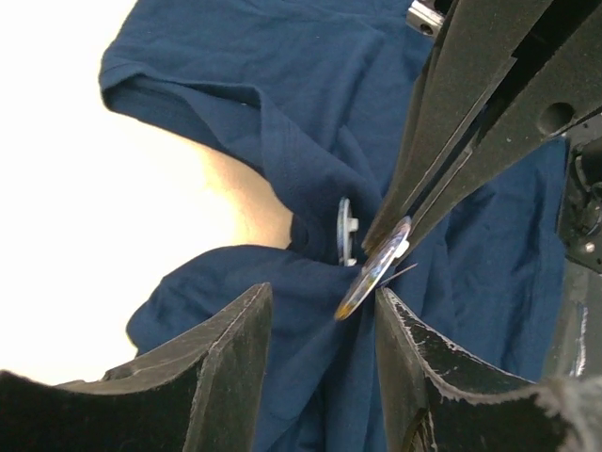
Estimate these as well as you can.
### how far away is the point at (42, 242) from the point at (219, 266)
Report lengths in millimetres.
The vector from the point at (219, 266) to the point at (42, 242) has a length of 102 mm.

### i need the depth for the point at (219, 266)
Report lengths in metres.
The z-distance from the camera to the point at (219, 266) is 0.253 m.

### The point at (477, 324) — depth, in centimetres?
The distance from the camera to the point at (477, 324) is 30.9 cm.

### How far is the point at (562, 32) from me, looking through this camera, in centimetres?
The point at (562, 32) sits 8.8 cm from the camera.

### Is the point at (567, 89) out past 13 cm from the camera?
no

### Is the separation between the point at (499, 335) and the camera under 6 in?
no

